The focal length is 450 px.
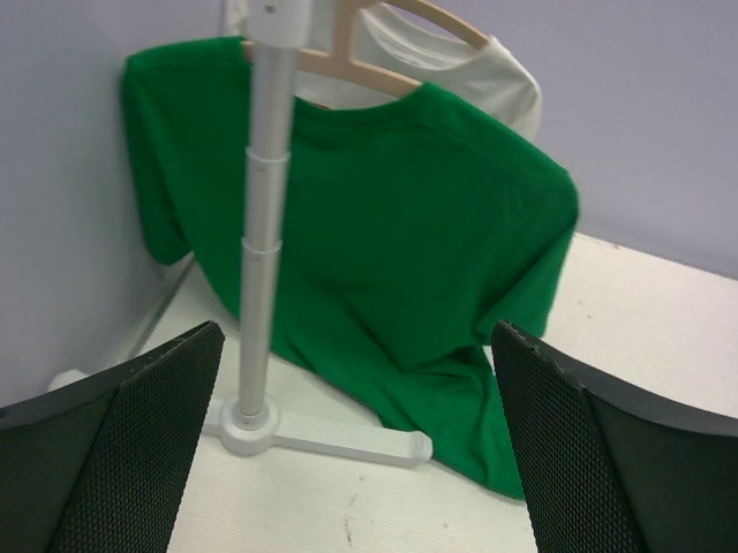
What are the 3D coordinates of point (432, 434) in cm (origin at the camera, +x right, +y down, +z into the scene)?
(6.0, 16.5, 47.9)

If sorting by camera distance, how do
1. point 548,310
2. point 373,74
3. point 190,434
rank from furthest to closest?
point 548,310 > point 373,74 > point 190,434

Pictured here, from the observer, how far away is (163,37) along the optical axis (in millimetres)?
455

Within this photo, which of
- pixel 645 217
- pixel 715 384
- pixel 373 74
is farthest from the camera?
pixel 645 217

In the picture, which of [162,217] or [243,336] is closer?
[243,336]

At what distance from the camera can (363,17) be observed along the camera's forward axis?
1.711ft

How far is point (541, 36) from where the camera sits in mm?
651

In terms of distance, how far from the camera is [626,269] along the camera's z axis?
79.6 cm

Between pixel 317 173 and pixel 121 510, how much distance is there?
0.343 meters

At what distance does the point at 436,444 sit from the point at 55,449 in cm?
44.6

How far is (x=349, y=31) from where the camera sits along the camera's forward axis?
324 mm

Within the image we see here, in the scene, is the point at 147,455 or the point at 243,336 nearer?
the point at 147,455

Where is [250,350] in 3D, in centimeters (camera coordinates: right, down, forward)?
(-9.7, 5.5, 34.9)

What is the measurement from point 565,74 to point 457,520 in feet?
2.097

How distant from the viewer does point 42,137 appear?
1.103ft

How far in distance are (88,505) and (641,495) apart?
9.6 cm

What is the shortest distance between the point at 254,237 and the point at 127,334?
34.2 centimetres

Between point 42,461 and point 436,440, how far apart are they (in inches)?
17.64

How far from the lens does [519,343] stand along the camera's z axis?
5.02 inches

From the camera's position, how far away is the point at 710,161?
29.09 inches

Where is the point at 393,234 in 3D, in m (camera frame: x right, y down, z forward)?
(0.016, -0.042, 0.419)

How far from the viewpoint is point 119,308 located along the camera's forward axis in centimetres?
51.7
